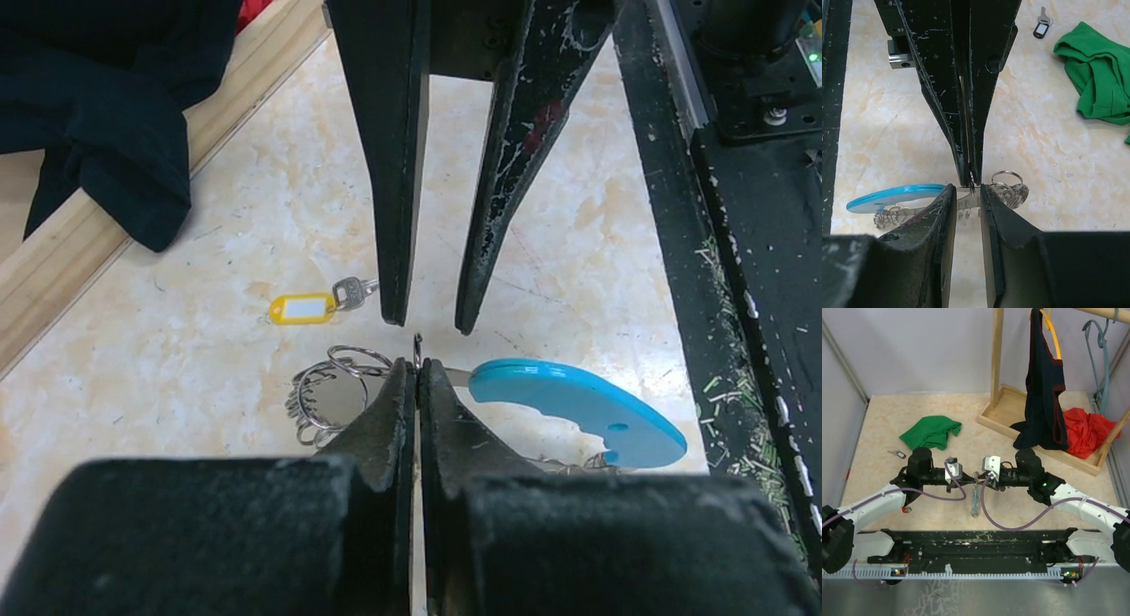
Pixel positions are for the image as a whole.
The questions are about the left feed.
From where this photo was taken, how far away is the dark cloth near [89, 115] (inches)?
13.4 in

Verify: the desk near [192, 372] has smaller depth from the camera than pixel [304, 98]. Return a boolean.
True

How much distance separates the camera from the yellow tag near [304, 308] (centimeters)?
34.9 cm

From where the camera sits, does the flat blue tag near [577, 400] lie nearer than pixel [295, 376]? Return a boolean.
True

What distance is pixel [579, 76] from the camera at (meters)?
0.099 m

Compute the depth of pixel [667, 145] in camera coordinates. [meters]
0.378 m

